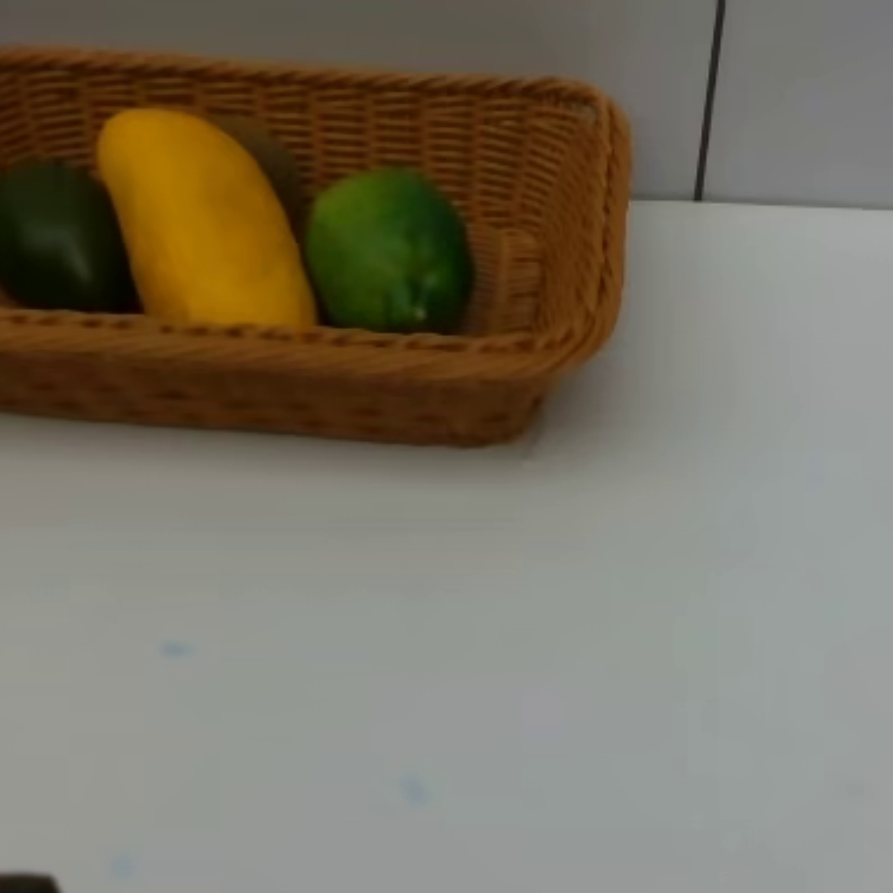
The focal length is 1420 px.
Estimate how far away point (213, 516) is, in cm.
51.7
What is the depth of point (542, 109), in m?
0.601
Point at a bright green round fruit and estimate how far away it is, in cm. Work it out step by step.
Position in the image: (388, 244)
Endpoints: (305, 250), (468, 250)
Size in pixels = 468 - 305 = 163 px
Actual size: about 6.1 cm
Depth = focal length * actual size / size in pixels = 1420 * 6.1 / 163 = 53.1 cm
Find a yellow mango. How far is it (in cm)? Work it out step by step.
Position in the image: (216, 256)
Endpoints: (129, 247), (277, 198)
Size in pixels = sqrt((277 - 129)^2 + (247 - 198)^2) = 156 px
Actual size: about 5.8 cm
Depth = focal length * actual size / size in pixels = 1420 * 5.8 / 156 = 52.8 cm
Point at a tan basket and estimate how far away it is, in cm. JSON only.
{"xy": [530, 157], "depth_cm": 61.4}
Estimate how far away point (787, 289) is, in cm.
61.7
